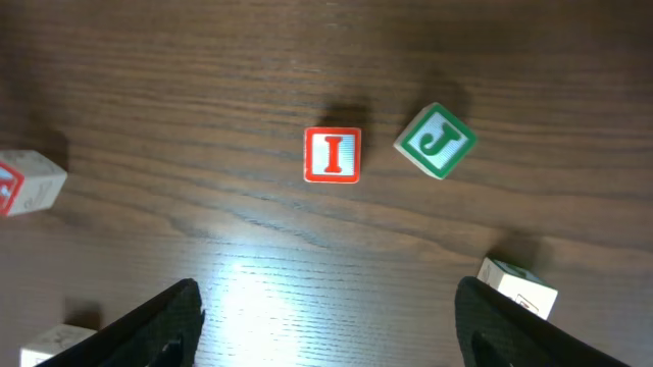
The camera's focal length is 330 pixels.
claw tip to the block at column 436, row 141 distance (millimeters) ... 114
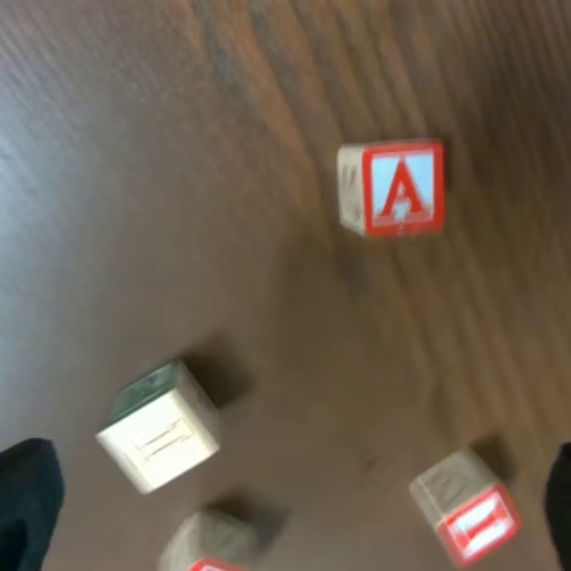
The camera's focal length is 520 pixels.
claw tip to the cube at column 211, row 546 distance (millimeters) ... 142
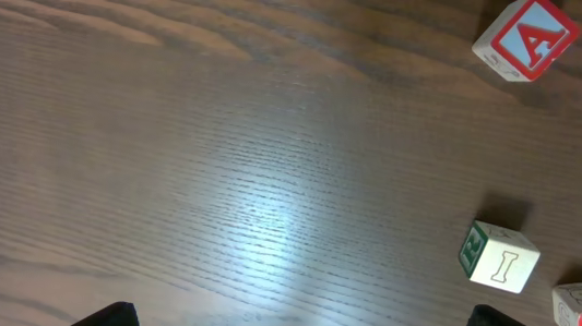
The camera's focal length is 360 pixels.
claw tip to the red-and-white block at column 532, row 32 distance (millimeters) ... 175
